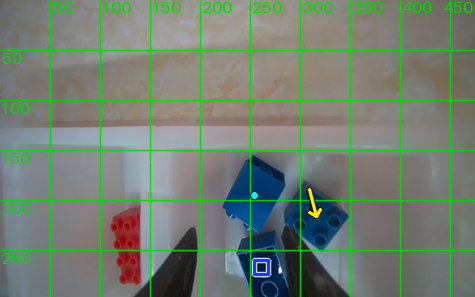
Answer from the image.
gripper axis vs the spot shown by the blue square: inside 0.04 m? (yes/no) no
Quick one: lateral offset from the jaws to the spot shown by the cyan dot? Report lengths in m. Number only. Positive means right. 0.012
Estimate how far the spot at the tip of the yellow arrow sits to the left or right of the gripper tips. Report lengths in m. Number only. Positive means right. 0.057
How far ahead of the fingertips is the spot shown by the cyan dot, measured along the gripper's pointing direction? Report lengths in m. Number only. 0.027
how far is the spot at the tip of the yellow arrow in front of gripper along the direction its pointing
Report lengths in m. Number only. 0.023
